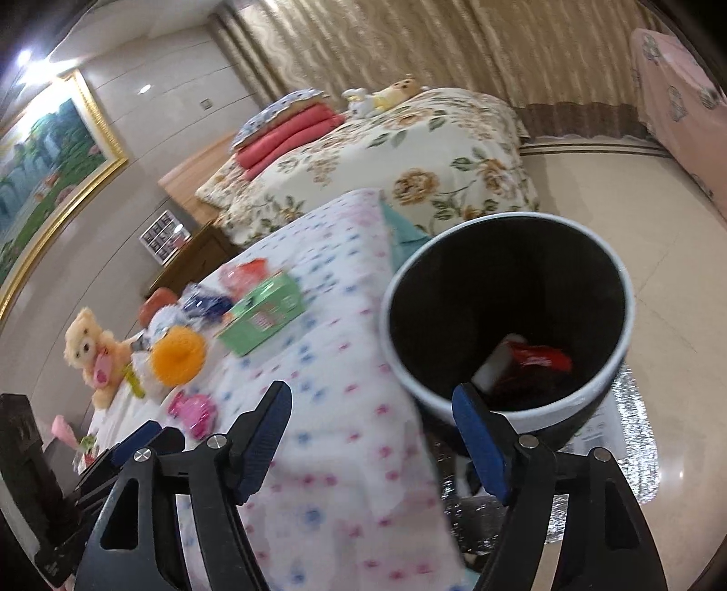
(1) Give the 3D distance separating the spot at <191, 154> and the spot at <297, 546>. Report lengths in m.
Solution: ~2.176m.
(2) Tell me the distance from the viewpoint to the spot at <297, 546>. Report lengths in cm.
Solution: ~10.9cm.
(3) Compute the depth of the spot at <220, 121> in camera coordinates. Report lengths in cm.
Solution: ~156.6cm.
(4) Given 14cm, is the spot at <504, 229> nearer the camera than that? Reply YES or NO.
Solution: NO.
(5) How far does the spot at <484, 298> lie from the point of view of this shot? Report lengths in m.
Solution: ~0.291m.
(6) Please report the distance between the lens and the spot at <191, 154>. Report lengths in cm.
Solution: ~143.8cm.
